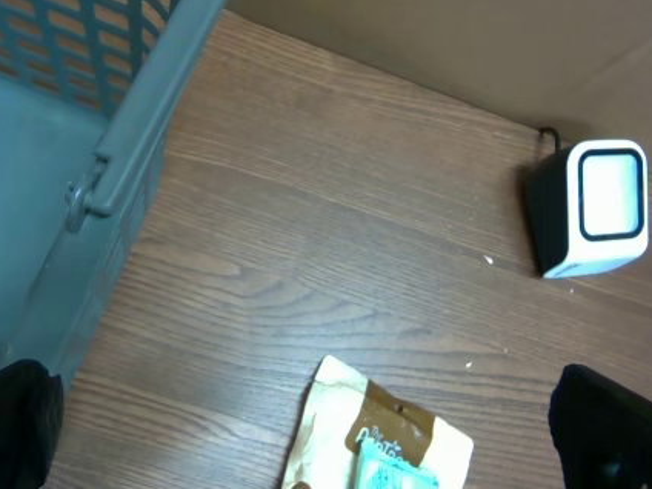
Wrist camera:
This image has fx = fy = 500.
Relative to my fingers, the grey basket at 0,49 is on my left.
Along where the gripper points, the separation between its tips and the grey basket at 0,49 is 13.1 inches.
